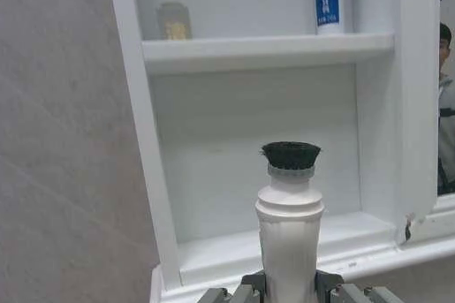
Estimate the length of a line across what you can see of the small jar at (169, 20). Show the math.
True span ≈ 3.2 cm
Opposite edges: (158, 22), (189, 19)
Span in pixels = √((189 - 158)² + (22 - 19)²) = 31 px
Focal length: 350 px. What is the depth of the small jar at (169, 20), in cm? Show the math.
Distance = focal length × true span / span in pixels = 350 × 3.2 / 31 = 36.1 cm
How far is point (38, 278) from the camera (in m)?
0.417
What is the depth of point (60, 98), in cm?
38.7
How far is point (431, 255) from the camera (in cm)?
42.1
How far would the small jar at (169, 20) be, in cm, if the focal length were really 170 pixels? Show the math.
Distance = focal length × true span / span in pixels = 170 × 3.2 / 31 = 17.5 cm
